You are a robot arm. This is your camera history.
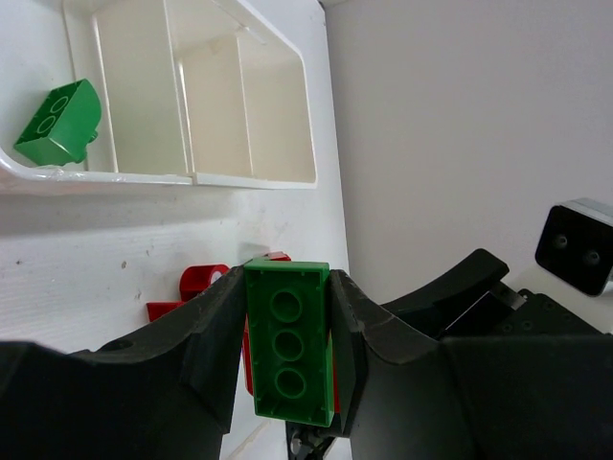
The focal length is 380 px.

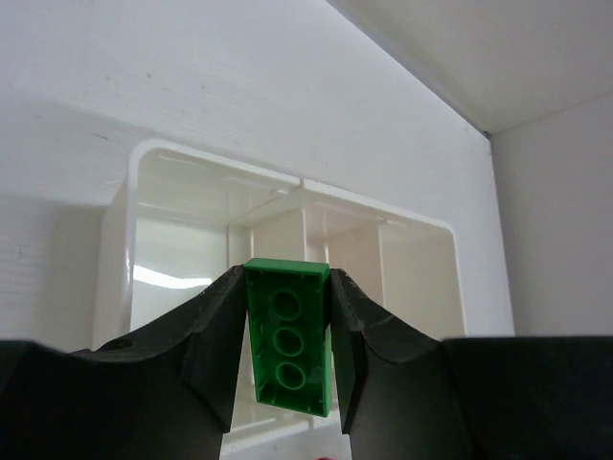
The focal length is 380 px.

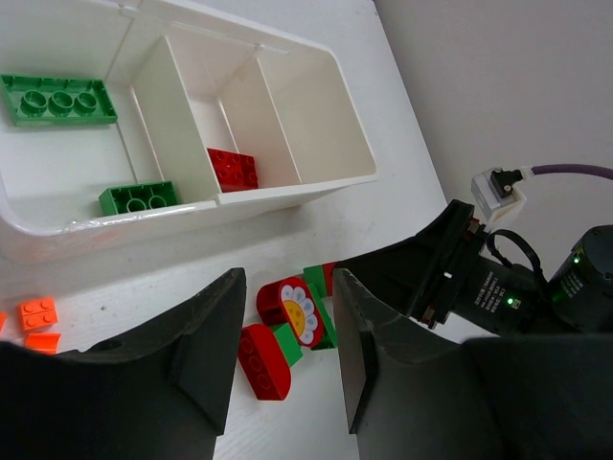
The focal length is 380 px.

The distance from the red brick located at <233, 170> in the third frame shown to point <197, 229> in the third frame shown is 5.9 cm.
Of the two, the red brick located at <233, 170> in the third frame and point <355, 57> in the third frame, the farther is point <355, 57> in the third frame.
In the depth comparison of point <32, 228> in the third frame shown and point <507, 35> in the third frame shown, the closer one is point <32, 228> in the third frame shown.
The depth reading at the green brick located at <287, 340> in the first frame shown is 14.3 cm.
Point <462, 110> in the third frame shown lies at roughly 72.4 cm from the camera.
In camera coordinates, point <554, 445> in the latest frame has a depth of 2.9 cm.
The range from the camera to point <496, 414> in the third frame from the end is 3.0 cm.
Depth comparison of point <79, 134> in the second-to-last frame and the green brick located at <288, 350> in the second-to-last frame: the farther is point <79, 134> in the second-to-last frame.
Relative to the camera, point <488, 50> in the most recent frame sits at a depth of 68.0 cm.
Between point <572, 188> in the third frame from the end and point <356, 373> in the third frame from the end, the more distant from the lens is point <572, 188> in the third frame from the end.
